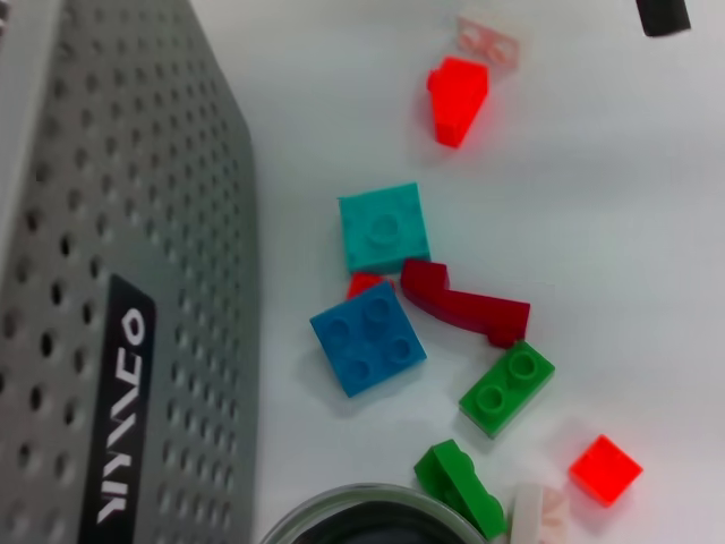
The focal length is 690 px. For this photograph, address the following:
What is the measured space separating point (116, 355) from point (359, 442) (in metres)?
0.11

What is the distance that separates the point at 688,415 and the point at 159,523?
0.539 ft

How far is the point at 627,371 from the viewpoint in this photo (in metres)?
0.23

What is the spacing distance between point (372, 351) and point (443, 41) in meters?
0.15

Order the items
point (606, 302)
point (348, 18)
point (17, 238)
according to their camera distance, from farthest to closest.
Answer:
point (348, 18)
point (606, 302)
point (17, 238)

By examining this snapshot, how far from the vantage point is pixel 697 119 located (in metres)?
0.27

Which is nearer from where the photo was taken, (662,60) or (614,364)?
(614,364)

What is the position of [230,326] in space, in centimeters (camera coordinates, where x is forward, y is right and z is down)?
(21.8, -3.9, 1.6)

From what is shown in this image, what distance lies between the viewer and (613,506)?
0.21 m

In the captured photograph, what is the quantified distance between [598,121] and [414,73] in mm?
80

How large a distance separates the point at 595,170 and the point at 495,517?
0.14 m

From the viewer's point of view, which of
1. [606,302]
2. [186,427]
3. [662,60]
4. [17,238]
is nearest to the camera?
[17,238]

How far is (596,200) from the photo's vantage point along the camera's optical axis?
10.23 inches

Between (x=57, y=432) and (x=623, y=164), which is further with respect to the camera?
(x=623, y=164)

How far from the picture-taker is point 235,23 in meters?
0.34

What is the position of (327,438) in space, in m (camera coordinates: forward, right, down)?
(0.241, -0.010, 0.056)

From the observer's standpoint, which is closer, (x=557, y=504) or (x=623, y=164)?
(x=557, y=504)

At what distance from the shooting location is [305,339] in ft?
0.85

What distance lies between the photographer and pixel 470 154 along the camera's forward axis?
0.914 feet

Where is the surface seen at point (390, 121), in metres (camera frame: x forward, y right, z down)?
(0.293, 0.015, -0.066)

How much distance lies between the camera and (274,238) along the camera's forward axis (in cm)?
27.9

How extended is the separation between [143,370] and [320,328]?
8.7 centimetres

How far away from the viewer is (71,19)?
148 millimetres
